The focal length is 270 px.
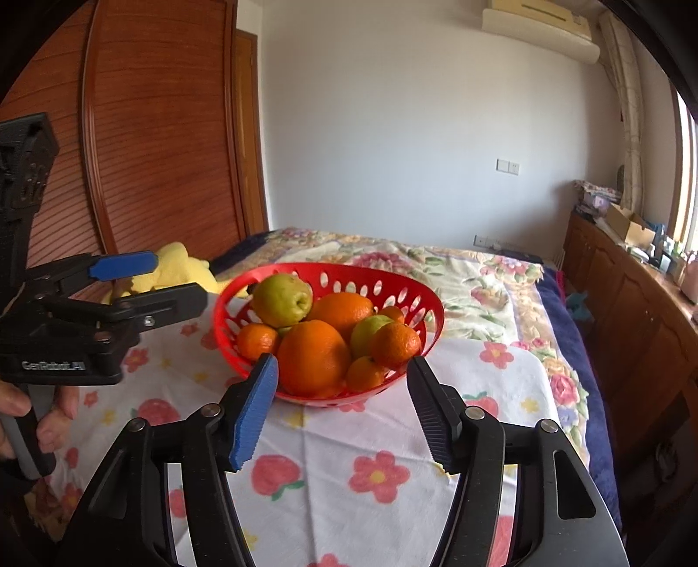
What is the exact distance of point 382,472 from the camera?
21.0cm

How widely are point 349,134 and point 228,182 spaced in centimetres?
111.7

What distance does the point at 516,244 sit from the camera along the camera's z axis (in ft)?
5.672

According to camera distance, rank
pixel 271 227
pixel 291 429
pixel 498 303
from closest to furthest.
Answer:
pixel 291 429 → pixel 498 303 → pixel 271 227

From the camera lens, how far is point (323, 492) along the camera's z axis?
7.61 inches

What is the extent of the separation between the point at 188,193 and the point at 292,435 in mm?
1021

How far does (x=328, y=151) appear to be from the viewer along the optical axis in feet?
6.262

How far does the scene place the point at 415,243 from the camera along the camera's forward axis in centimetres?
206.5

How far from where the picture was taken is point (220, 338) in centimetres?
24.1

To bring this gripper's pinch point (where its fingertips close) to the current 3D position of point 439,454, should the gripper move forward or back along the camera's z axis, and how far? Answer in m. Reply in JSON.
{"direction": "back", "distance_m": 0.058}

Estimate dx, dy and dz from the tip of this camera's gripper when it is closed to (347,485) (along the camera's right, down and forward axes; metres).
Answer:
(0.004, 0.144, 0.070)

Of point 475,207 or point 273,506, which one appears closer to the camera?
point 273,506

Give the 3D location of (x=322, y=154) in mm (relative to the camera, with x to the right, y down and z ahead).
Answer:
(-153, -1067, 1941)

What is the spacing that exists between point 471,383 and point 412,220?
6.053 ft

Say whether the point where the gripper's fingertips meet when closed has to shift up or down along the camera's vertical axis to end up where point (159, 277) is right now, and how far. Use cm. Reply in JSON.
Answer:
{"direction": "up", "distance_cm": 6.9}

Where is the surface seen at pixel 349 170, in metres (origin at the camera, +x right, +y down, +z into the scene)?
(0.060, -0.919, 1.946)

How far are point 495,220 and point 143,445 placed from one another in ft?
6.973

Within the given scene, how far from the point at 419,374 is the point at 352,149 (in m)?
2.058

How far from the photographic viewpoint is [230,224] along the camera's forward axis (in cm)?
119.0

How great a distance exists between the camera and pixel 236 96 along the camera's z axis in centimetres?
95.5

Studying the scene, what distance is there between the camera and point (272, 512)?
0.562 feet

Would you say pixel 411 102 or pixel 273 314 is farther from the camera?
pixel 411 102

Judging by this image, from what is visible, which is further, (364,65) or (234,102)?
(364,65)

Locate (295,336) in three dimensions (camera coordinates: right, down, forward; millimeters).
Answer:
(-45, 45, 255)

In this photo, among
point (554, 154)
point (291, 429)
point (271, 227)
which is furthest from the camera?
point (271, 227)

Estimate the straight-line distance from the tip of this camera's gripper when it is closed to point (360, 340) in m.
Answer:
0.141

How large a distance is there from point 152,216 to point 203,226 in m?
0.276
